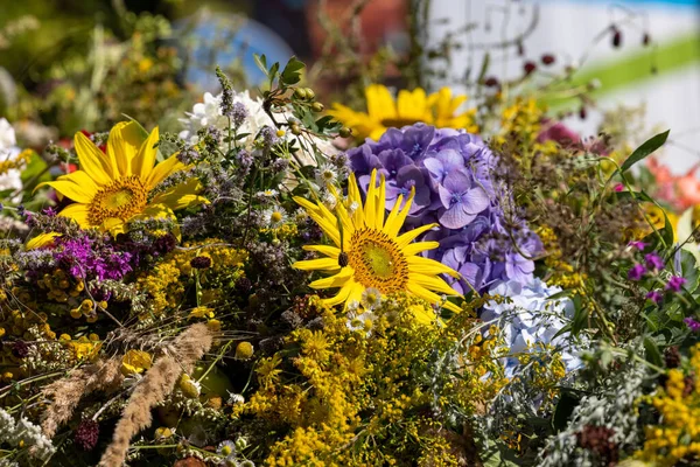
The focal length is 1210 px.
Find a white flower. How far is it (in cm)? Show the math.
Position in the image: (249, 125)
Endpoints: (186, 112), (336, 150)
Apparent span = sqrt((336 - 186)^2 + (150 - 112)^2) = 155 px
True span: about 12.1 cm
Depth = focal length * true span / apparent span = 1210 * 12.1 / 155 = 94.5 cm
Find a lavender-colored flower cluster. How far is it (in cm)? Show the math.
Position in the image: (453, 201)
Endpoints: (387, 131), (530, 278)
Apparent span = sqrt((530 - 387)^2 + (278 - 131)^2) = 205 px
True span: about 15.2 cm
Depth = focal length * true span / apparent span = 1210 * 15.2 / 205 = 89.7 cm
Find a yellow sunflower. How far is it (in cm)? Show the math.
Position in the image: (373, 250)
Endpoints: (294, 200), (459, 294)
Apparent span = sqrt((459 - 294)^2 + (294 - 200)^2) = 190 px
True span: about 13.3 cm
Depth = focal length * true span / apparent span = 1210 * 13.3 / 190 = 84.7 cm
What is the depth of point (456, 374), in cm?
79.9
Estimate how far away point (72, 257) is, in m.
0.833
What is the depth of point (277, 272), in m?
0.836
